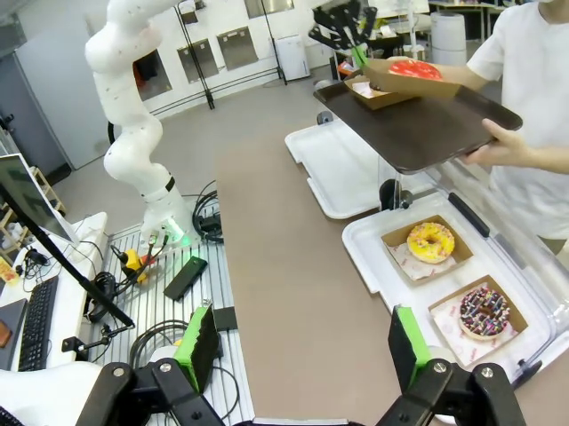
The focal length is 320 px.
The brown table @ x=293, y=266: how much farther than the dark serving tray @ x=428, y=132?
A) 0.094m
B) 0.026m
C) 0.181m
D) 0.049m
C
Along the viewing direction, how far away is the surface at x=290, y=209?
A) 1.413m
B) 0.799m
B
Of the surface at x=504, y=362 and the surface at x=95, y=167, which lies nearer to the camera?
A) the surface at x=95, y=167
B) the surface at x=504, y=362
B
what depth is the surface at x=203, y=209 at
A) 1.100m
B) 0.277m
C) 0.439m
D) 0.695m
A
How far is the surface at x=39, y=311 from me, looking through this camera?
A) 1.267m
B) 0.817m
B
